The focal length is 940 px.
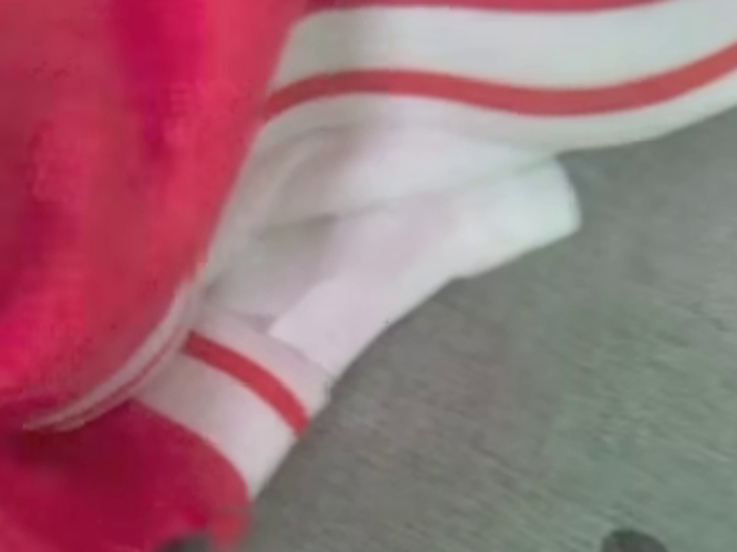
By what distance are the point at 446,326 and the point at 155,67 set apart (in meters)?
0.066

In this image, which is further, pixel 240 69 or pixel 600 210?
pixel 600 210

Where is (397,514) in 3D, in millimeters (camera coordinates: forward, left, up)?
(139, -4, -36)

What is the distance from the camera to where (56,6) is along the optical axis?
0.088m

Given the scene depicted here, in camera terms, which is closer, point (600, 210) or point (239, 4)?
point (239, 4)

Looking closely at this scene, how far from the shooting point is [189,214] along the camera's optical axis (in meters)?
0.097

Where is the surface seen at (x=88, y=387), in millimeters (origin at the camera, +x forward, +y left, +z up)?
(101, 30, -12)

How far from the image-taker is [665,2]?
0.136 meters

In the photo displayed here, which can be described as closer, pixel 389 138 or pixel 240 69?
pixel 240 69

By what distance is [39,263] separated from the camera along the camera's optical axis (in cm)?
8.8

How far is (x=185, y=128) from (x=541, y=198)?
0.216ft

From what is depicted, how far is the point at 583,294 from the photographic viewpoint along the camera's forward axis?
0.146 meters

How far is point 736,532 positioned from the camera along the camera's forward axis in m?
0.134

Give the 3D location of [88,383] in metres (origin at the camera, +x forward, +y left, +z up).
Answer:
(0.100, 0.030, -0.012)

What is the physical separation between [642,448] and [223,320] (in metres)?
0.065

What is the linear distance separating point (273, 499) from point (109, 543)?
0.046 meters

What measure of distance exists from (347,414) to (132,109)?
0.212 feet

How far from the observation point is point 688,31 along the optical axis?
138 millimetres

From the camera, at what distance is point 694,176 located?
15.1cm

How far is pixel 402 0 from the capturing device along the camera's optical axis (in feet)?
0.418

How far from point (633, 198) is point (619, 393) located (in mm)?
31
